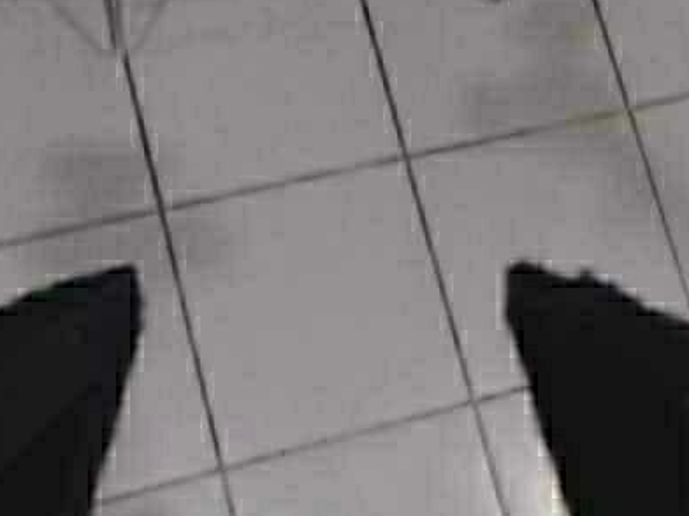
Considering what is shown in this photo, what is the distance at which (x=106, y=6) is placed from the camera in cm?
126.4

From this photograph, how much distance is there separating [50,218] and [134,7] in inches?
10.09

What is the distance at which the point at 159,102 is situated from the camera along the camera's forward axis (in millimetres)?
1277

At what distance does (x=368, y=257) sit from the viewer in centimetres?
128.5

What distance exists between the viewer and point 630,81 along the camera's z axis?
1374mm

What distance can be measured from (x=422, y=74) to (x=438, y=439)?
0.416m

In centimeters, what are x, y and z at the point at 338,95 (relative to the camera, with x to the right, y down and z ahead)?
(-0.7, -18.4, 131.3)

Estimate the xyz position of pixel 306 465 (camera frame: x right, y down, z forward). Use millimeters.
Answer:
(-40, 221, 1234)

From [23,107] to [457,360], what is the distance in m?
0.545

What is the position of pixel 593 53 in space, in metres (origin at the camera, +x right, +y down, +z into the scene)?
(0.294, -0.243, 1.374)

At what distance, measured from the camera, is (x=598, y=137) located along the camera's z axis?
135.5 cm

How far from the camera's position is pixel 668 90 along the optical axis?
1.379m

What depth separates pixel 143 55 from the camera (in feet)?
4.207

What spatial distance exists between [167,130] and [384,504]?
0.468 m

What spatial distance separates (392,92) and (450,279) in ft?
0.739

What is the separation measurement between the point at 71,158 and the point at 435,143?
0.404 metres

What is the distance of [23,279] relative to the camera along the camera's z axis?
4.007 ft

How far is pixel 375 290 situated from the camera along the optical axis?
1280mm
